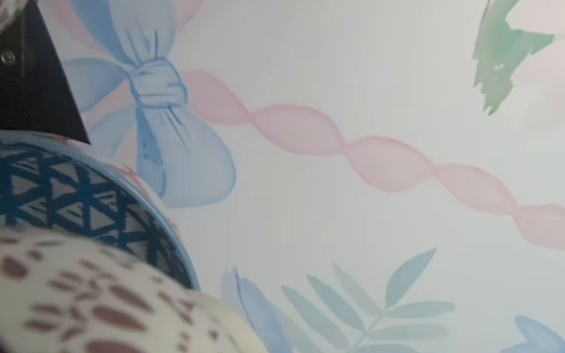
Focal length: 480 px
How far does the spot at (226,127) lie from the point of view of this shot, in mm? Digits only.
273
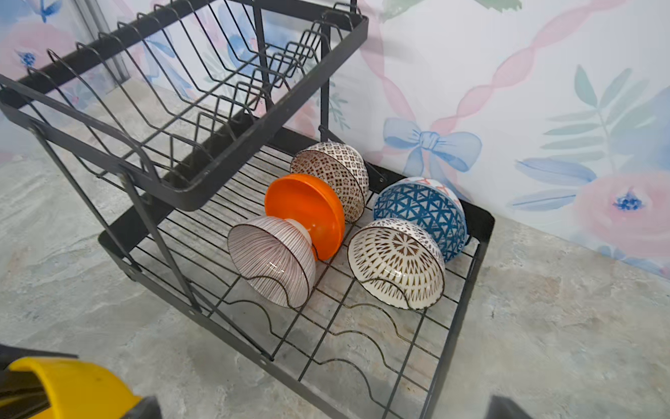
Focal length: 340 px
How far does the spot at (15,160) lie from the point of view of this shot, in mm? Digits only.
571
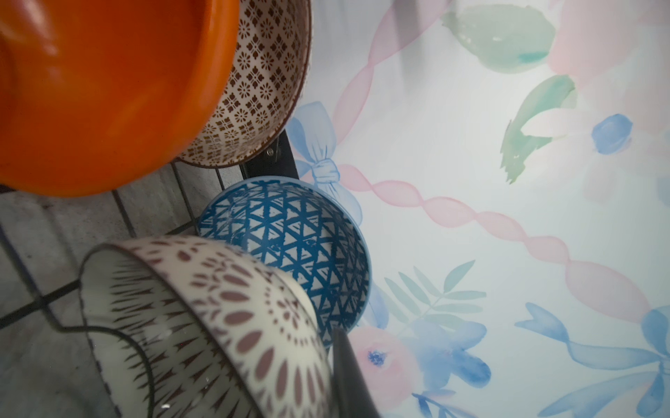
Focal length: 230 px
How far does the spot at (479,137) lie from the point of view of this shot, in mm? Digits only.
224
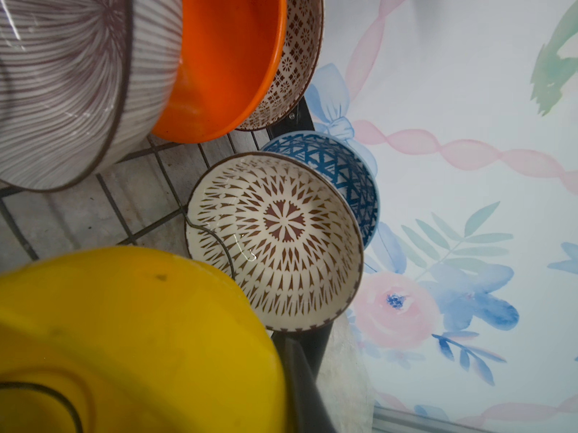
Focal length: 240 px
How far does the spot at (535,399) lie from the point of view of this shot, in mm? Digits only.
358
